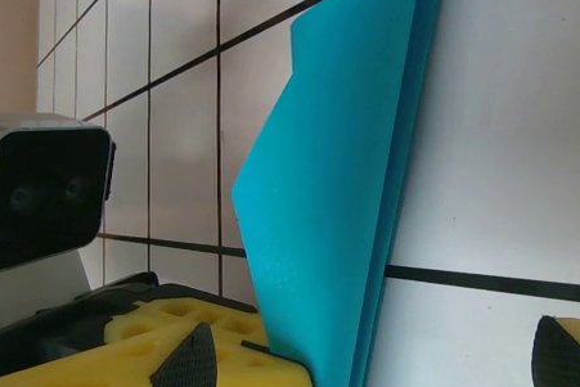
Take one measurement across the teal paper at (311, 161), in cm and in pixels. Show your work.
Real size ≈ 4.6 cm
Edges: (251, 150), (403, 179)
Size in pixels = √((403 − 251)² + (179 − 150)²) = 155 px
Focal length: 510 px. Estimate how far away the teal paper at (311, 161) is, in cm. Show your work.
Depth = focal length × real size ÷ size in pixels = 510 × 4.6 ÷ 155 = 15.1 cm
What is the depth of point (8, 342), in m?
0.143
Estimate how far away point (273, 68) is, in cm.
21.7
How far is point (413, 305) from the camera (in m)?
0.154
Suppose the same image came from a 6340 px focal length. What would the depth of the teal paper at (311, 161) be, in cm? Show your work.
Depth = focal length × real size ÷ size in pixels = 6340 × 4.6 ÷ 155 = 188.2 cm
